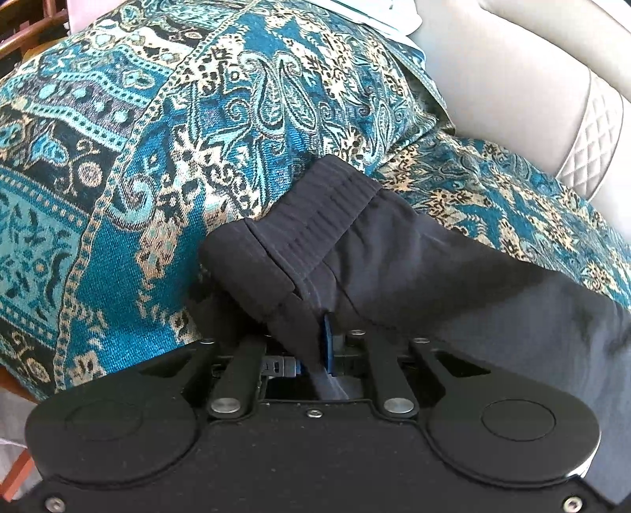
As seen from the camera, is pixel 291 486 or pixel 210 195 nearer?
pixel 291 486

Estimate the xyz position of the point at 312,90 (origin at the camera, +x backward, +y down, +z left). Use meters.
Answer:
(-0.217, -0.130, 0.003)

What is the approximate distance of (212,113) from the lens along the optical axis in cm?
15.6

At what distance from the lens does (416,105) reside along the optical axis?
1.276 feet

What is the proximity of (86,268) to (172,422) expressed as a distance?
9.6cm

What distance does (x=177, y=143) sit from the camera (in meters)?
0.141

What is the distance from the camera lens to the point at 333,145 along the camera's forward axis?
9.26 inches

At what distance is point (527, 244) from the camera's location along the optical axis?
0.243 metres

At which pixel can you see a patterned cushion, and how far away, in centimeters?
[158,118], 13.3 centimeters

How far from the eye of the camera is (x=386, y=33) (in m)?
0.340

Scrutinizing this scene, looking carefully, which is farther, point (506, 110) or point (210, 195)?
point (506, 110)

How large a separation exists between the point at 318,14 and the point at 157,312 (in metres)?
0.359

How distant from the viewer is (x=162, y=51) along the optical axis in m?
0.145

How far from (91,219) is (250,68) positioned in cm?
14.9

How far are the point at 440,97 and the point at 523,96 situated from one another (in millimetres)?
145

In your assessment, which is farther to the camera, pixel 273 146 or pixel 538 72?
pixel 538 72

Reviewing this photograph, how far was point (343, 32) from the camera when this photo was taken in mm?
281

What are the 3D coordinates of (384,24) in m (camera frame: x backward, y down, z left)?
(-0.324, -0.323, -0.100)
